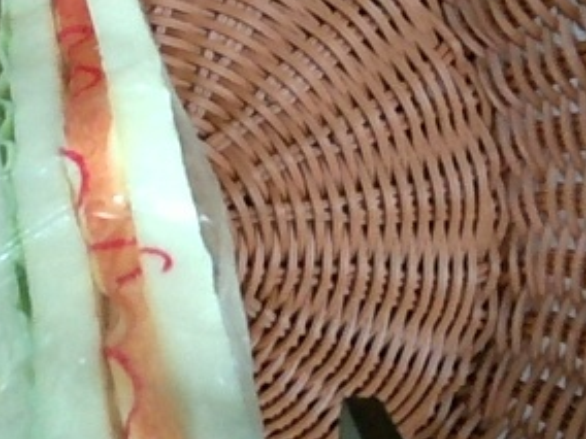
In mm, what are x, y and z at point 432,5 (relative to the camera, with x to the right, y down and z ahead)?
(37, -59, 222)

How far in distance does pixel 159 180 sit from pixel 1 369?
0.153 ft

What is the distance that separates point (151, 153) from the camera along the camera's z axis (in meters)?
0.159

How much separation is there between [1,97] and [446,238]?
0.436 feet

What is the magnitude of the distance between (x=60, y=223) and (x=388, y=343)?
0.125 meters

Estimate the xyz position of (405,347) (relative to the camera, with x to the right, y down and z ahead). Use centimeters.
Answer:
(3.2, 3.7, 24.8)

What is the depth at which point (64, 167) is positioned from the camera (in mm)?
157

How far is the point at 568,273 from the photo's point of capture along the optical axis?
230mm

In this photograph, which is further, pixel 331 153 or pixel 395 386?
pixel 395 386

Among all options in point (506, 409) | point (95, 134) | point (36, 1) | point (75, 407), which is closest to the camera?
point (75, 407)

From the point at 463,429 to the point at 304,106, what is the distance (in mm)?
106

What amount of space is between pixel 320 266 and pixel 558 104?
0.253 feet

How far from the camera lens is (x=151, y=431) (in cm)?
13.6

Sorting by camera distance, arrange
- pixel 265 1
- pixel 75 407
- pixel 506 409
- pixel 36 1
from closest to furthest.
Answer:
1. pixel 75 407
2. pixel 36 1
3. pixel 265 1
4. pixel 506 409

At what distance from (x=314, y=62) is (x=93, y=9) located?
67mm

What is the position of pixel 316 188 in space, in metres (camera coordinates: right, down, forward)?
(0.006, -0.009, 0.230)

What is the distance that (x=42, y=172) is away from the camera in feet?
0.516

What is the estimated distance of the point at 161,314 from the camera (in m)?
0.146

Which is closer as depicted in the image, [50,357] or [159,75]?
[50,357]

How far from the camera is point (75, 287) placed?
0.146 metres

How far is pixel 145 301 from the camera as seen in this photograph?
146 mm

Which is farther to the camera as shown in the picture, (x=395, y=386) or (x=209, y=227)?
(x=395, y=386)

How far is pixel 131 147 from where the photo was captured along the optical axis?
15.9cm
